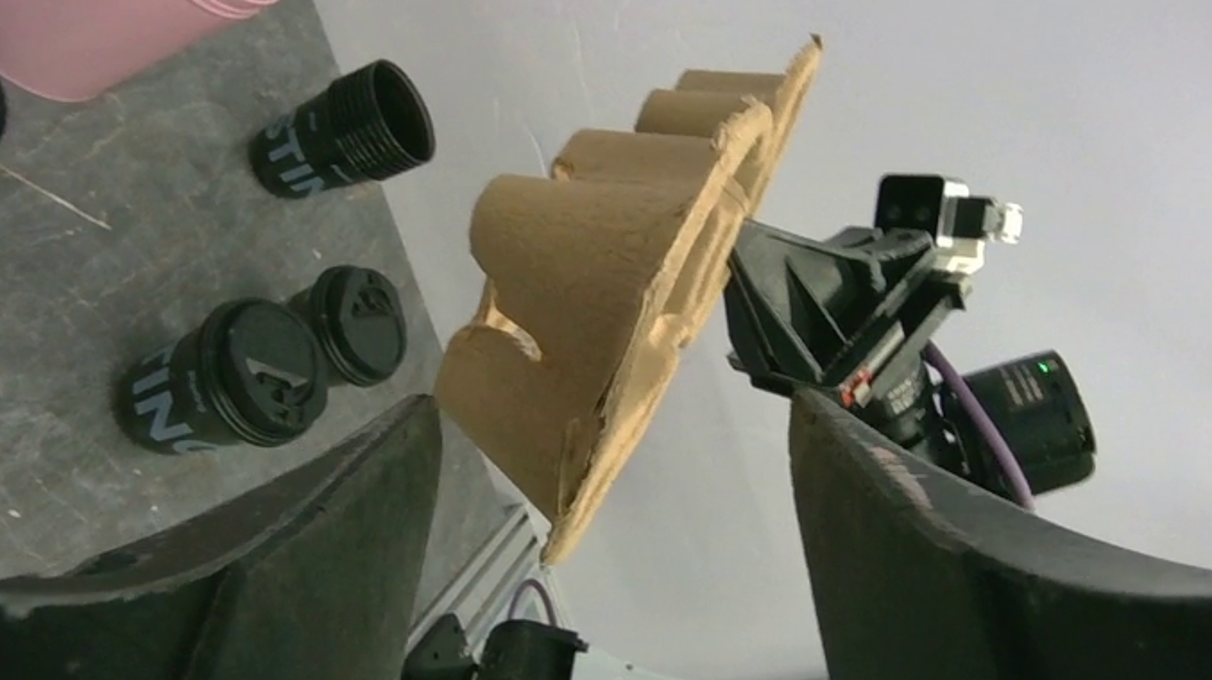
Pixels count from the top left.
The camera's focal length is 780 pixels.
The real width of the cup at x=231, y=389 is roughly 3.1 inches.
